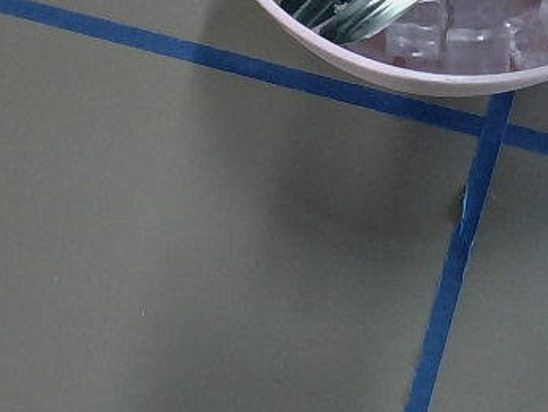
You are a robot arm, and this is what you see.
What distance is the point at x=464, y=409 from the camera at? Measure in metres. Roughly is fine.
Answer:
Close to 0.32 m.
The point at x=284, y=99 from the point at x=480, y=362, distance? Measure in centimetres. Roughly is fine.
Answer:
Best guess: 15 cm.
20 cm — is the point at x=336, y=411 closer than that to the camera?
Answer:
No.
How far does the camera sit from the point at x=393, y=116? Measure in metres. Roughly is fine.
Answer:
Roughly 0.35 m.
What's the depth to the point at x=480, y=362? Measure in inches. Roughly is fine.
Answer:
Its depth is about 13 in.
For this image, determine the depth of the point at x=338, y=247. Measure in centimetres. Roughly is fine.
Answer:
Roughly 34 cm from the viewpoint.
